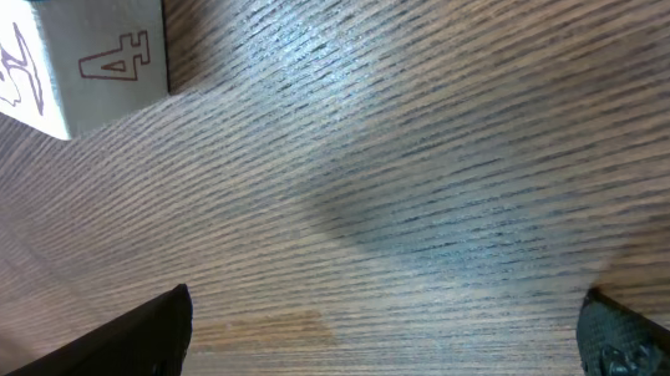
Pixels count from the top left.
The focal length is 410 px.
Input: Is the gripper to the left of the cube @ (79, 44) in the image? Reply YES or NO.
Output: NO
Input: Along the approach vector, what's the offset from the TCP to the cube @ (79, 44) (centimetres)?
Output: 1.2
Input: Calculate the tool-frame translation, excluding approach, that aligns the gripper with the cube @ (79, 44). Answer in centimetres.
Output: left 6.2; up 5.9
